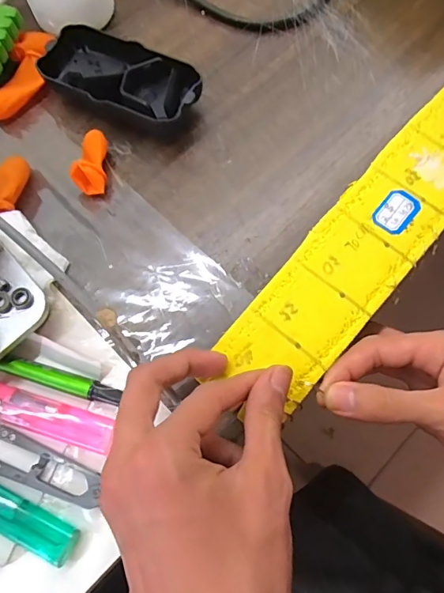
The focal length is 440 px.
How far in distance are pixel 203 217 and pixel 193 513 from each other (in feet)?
0.61

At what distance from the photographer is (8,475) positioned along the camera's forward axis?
23.4 centimetres

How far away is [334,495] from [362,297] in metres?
0.24

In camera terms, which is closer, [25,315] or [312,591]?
[25,315]

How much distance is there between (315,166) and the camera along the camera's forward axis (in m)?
0.30

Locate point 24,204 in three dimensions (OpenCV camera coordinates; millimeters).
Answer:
(-133, -62, 295)

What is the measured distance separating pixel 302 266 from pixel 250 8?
22.2 centimetres

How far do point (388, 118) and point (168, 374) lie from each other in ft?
0.78

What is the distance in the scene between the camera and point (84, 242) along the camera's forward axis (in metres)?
0.28

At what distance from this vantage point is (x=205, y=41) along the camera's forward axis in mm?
337

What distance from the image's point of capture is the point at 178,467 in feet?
0.53

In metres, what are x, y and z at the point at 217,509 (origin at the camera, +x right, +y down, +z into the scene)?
(-0.002, 0.080, 0.164)

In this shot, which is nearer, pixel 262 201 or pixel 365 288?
pixel 365 288

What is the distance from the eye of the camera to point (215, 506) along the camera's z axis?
0.16 metres

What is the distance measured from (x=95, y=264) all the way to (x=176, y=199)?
0.227 feet

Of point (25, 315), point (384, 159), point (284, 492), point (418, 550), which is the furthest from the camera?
point (418, 550)

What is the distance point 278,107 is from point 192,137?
0.07 metres

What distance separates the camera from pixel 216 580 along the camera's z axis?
15.3 centimetres

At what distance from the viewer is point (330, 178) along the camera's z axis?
295mm

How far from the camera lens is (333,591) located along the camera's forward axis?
0.31m

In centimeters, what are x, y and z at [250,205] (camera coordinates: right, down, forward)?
(1.9, -6.0, 29.1)

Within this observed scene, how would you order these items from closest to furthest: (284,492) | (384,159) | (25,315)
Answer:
(284,492) < (25,315) < (384,159)

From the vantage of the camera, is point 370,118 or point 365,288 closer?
point 365,288
